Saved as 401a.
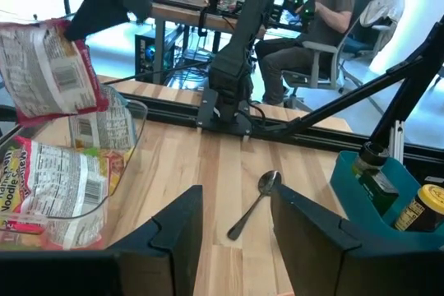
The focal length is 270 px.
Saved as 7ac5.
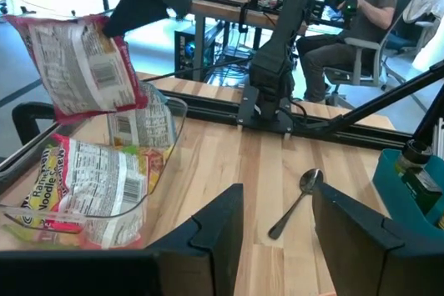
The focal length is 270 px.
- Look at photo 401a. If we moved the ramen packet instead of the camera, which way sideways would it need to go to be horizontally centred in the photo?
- Right.
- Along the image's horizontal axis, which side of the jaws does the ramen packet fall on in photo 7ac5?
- Left.
